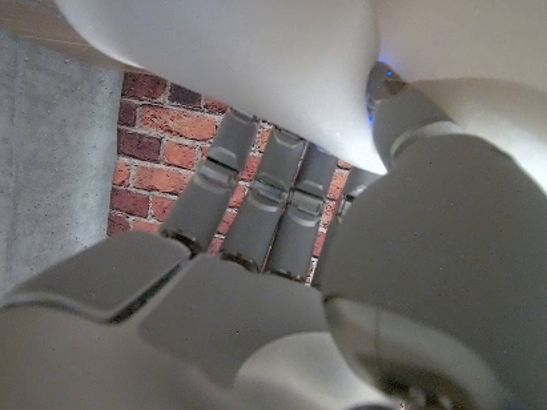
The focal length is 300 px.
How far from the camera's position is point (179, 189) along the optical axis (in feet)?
2.558

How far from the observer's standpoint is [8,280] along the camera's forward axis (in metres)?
0.716

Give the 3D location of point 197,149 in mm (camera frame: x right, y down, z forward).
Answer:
(-182, -126, 761)

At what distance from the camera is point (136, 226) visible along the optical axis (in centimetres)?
82.1

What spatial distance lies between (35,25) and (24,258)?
1.505 feet

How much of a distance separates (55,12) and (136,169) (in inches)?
14.73

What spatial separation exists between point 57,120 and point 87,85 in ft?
0.372

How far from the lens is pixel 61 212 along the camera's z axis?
2.644 ft

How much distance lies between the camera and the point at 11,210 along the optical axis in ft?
2.277

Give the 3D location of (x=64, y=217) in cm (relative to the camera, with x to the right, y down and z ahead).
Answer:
(-51.6, 2.9, 81.5)

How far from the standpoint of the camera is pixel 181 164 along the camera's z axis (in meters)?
0.773

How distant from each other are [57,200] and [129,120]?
0.807 feet

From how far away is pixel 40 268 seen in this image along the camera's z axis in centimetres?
77.9

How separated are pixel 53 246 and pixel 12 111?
11.91 inches

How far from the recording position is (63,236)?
822 mm

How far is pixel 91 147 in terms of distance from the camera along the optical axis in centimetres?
85.0

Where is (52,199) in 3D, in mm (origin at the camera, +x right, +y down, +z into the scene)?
(-516, -13, 774)

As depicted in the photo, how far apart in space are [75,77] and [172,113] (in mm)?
233
